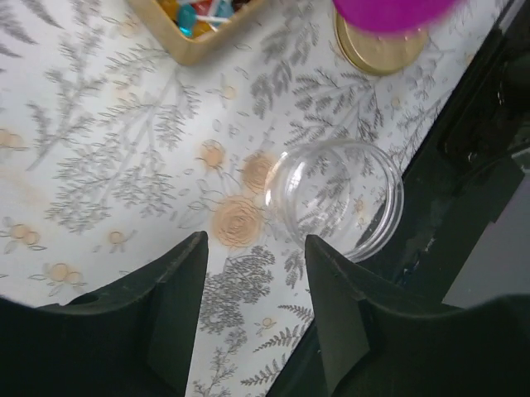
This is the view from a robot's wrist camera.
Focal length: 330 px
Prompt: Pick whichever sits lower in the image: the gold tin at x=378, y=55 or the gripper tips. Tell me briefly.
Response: The gripper tips are lower in the image.

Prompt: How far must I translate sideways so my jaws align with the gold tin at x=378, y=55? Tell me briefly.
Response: To be in line with the gold tin at x=378, y=55, the fingertips should slide 9.6cm right.

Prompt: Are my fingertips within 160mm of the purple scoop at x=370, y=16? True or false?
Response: True

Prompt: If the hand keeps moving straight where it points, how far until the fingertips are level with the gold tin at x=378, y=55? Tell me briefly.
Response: To be level with the gold tin at x=378, y=55, the gripper must still advance 17.5cm.

